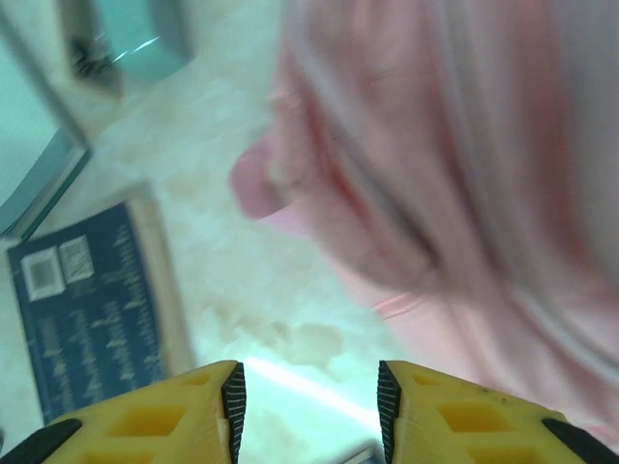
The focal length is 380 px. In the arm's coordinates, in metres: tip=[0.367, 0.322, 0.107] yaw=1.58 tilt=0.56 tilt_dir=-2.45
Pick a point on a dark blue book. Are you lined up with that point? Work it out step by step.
Dark blue book: pixel (102, 316)
Going straight down, the gripper lands at: (381, 305)
Gap right in the picture: about -0.170 m
Gap up in the picture: about -0.017 m
Picture right, in the arm's axes = (cos(yaw), sin(yaw)) = (cos(1.58), sin(1.58)) = (-0.009, 1.000)
Picture up, in the arm's axes = (-sin(yaw), cos(yaw)) = (-1.000, -0.009)
Move = gap right * picture right + gap up * picture up = -0.170 * (-0.009, 1.000) + (-0.017) * (-1.000, -0.009) = (0.019, -0.170) m
Target = tip + move = (0.367, 0.322) + (0.019, -0.170) = (0.386, 0.152) m
Distance to move = sqrt(0.019^2 + (-0.170)^2) = 0.171 m
Lined up (within 0.02 m)? 0.171 >= 0.02, so no
